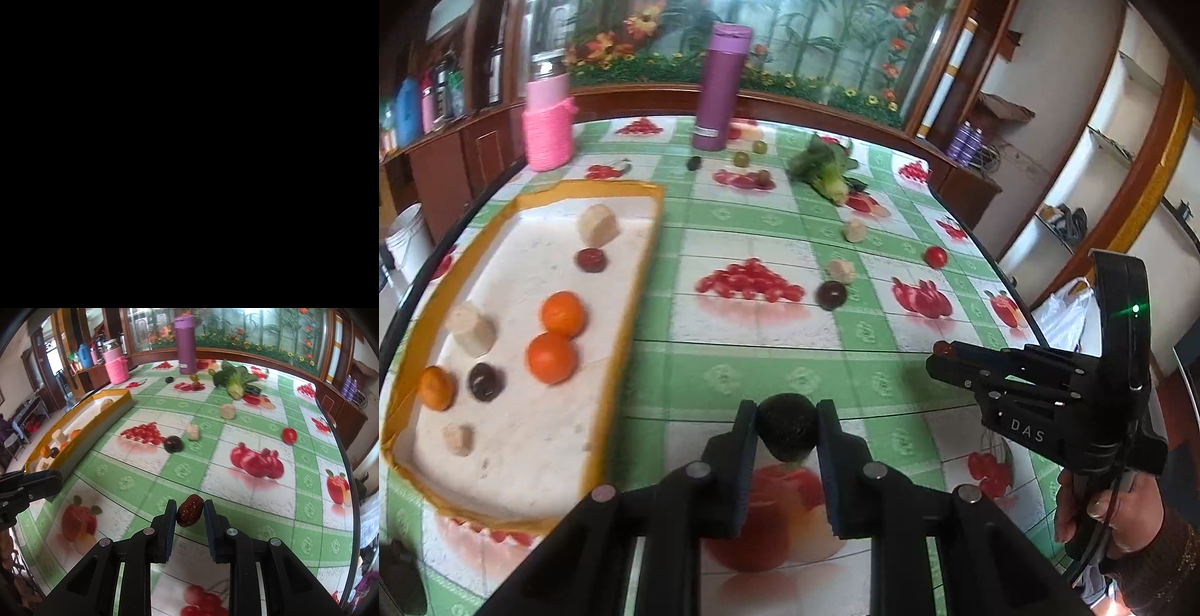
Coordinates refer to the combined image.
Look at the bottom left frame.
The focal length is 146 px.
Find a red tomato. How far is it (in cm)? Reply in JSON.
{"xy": [289, 435], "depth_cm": 20.2}
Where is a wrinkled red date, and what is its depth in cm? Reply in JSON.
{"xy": [190, 513], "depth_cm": 11.5}
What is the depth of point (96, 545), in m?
0.060
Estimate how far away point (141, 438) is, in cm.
23.9
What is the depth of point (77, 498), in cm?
17.4
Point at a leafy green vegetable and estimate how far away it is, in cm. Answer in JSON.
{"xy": [234, 379], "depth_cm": 29.1}
